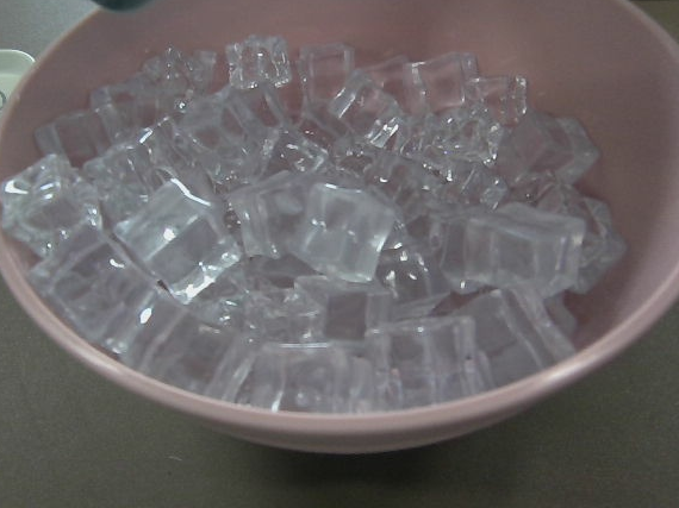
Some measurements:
- the ice at (49, 201) est. width: 2.4cm
